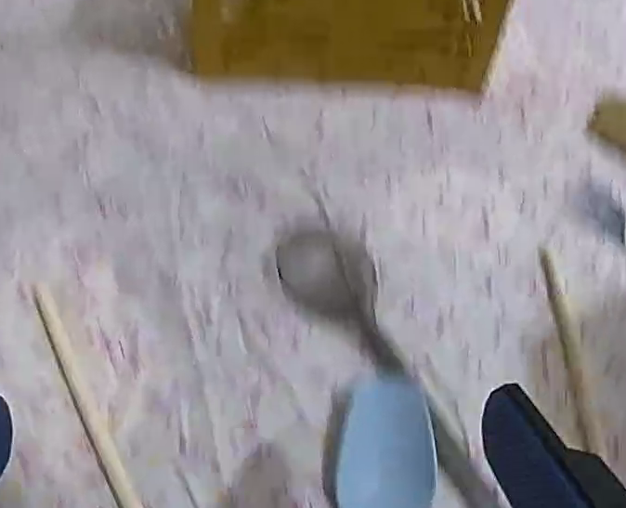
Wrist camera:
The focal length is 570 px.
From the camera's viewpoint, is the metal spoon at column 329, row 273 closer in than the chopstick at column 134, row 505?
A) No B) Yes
A) No
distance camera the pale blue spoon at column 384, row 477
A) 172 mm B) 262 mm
A) 172 mm
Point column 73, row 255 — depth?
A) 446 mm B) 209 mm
B) 209 mm
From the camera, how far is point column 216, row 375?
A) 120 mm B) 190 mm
B) 190 mm
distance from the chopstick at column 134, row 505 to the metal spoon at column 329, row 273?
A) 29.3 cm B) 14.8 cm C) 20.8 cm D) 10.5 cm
D) 10.5 cm
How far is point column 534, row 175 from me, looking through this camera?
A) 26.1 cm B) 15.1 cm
A) 26.1 cm
